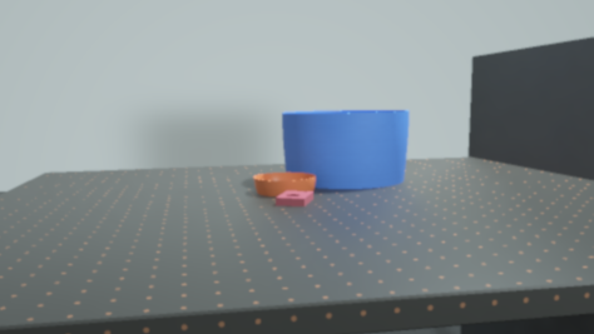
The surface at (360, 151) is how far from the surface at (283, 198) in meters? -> 0.208 meters
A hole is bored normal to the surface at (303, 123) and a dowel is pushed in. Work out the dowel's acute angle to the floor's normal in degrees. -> 89 deg
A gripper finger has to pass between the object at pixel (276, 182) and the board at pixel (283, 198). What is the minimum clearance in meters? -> 0.010 meters
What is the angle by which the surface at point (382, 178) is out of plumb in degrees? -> 6 deg
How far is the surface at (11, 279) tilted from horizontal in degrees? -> 0 deg
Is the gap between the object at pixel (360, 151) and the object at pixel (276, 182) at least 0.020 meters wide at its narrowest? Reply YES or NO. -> NO
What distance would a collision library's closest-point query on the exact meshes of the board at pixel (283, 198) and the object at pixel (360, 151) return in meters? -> 0.108 meters
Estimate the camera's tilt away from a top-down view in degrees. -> 83 deg
